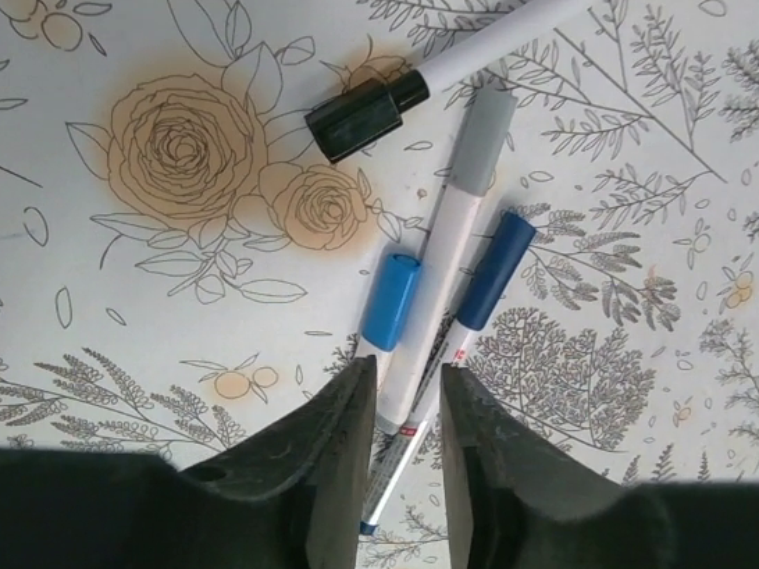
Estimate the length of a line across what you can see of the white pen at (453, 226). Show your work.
Real size ≈ 12.3 cm
Endpoints: (387, 433), (497, 90)
Size in the image = √((497 - 387)² + (433 - 90)²) = 360 px
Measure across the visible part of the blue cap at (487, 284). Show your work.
Real size ≈ 4.0 cm
Endpoints: (467, 325), (522, 219)
Size in the image = √((522 - 467)² + (325 - 219)²) = 119 px
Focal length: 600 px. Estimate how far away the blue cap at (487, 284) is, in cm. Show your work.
Distance = focal length × real size / size in the image = 600 × 4.0 / 119 = 20.2 cm
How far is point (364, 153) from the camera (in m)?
0.18
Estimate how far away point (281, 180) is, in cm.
17.2
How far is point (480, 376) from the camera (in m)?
0.23
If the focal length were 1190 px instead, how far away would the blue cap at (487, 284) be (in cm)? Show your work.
Distance = focal length × real size / size in the image = 1190 × 4.0 / 119 = 40.0 cm
